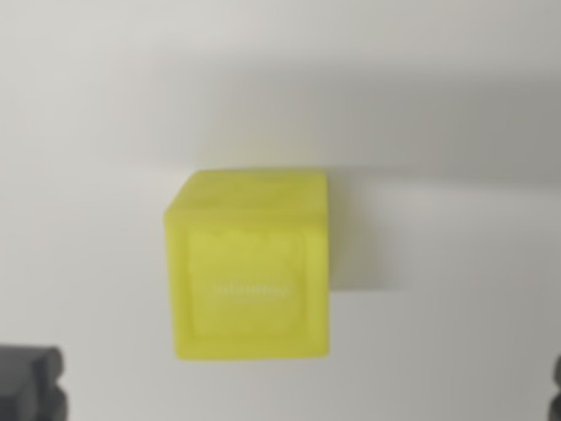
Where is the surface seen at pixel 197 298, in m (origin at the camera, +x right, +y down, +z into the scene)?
(-0.028, 0.029, 0.209)

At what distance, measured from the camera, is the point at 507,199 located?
24.7 centimetres

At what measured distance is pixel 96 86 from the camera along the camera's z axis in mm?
246

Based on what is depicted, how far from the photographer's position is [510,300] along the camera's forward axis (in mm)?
258

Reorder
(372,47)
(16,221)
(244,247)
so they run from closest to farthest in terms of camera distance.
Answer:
(244,247), (372,47), (16,221)

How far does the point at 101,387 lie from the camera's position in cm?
28.1

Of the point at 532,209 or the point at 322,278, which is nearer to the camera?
the point at 322,278

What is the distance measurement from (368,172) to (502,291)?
7.6cm

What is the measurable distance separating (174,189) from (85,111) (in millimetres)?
46

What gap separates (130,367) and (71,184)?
8.4 centimetres

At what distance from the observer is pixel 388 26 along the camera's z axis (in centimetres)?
23.3

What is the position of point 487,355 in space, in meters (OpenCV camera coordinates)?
(0.089, 0.062, 0.265)

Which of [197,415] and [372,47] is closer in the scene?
[372,47]

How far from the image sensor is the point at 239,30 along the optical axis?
23.7cm

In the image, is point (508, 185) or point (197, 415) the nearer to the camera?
point (508, 185)

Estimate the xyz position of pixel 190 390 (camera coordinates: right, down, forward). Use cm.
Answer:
(-3.9, 8.0, 27.9)

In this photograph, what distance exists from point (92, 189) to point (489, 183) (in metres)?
0.16

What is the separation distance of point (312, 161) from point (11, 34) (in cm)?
12.4

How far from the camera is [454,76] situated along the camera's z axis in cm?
23.6

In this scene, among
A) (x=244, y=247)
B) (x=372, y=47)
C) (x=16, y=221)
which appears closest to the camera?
(x=244, y=247)

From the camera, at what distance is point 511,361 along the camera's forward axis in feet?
0.87

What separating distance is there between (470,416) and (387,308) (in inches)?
2.51

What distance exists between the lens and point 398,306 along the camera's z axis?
0.860 feet
